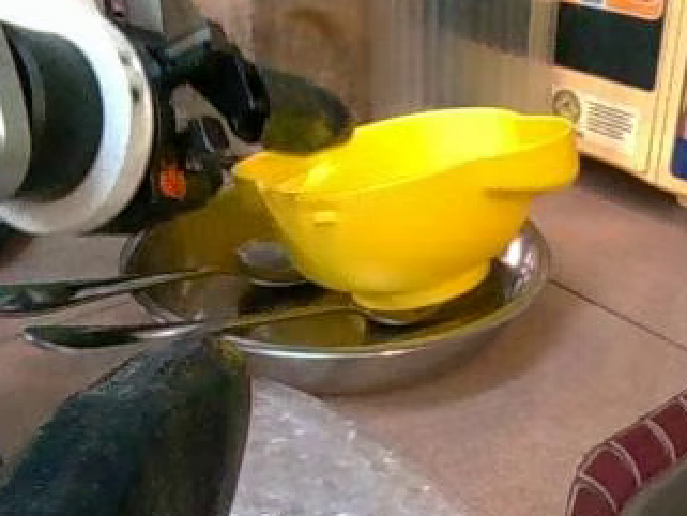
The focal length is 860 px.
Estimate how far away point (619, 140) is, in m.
0.422
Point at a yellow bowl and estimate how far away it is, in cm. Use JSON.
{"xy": [397, 217], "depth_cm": 28.5}
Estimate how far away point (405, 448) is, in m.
0.268
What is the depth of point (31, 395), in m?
0.286
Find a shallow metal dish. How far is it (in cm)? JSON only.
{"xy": [343, 352], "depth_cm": 27.0}
